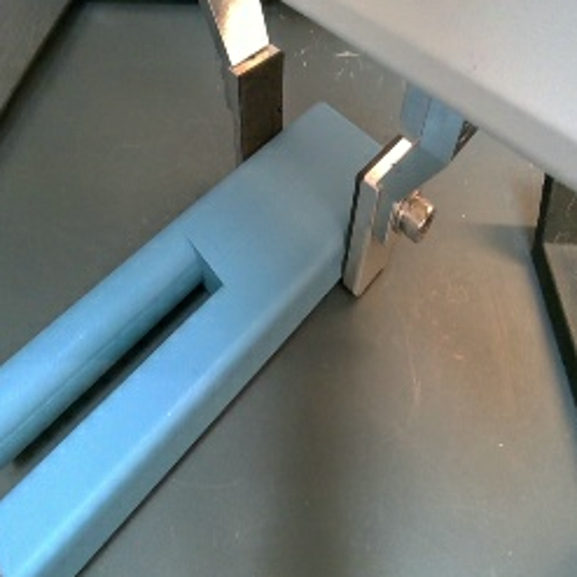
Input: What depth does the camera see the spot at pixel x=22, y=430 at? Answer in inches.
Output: approx. 4.6 in
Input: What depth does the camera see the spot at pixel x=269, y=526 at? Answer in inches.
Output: approx. 4.2 in
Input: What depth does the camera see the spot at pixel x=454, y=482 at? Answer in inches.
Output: approx. 4.3 in
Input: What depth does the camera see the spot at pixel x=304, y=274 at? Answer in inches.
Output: approx. 5.2 in
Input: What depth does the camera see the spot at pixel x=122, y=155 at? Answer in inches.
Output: approx. 7.0 in
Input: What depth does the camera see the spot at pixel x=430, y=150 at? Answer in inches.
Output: approx. 4.0 in
